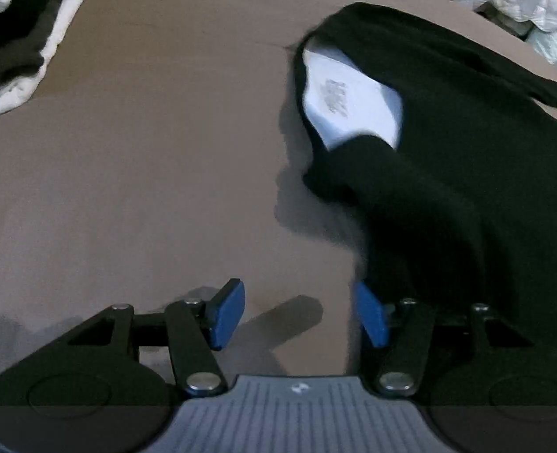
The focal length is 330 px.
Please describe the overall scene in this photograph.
A dark garment with a pale area near its neckline lies loosely on a plain brownish surface. A black gripper with two blue-tipped fingers extends into view from the bottom, with one finger close to the garment. Parts of other black and white items are visible at the upper corners.
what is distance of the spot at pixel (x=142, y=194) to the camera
19.3 cm.
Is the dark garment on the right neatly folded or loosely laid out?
Loosely laid out
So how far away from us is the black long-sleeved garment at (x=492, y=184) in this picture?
25.8 cm.
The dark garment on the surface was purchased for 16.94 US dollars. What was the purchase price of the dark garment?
The dark garment was purchased for 16.94 US dollars.
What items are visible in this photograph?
Dark garment, brownish surface, black gripper with blue fingertips, black and white fabric-like item, whitish material in a corner
